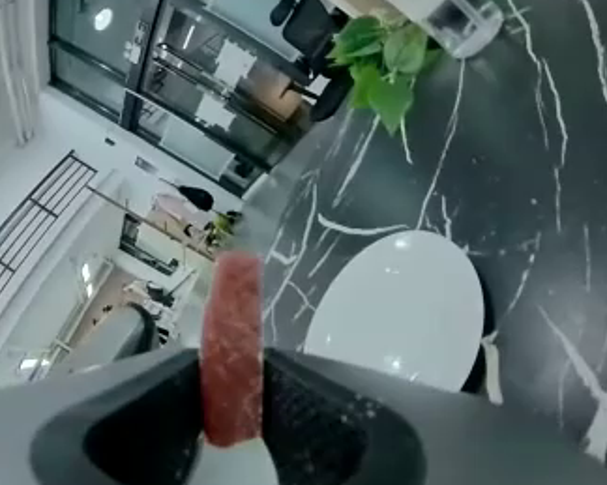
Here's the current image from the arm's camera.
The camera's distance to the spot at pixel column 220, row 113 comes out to 3.76 meters.
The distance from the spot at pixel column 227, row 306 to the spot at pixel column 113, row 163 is 5.57 meters.
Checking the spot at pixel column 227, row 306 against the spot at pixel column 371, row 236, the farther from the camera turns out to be the spot at pixel column 371, row 236.
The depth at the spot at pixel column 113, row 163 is 4.25 meters.
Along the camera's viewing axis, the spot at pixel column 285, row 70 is 3.16 meters out.
